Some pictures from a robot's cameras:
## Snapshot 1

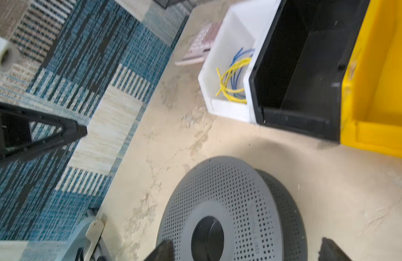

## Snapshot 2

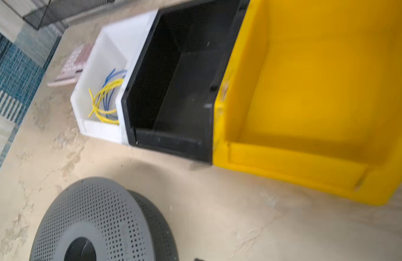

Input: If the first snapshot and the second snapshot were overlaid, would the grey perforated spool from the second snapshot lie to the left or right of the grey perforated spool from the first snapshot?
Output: left
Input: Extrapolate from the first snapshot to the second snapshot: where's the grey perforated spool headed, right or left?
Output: left
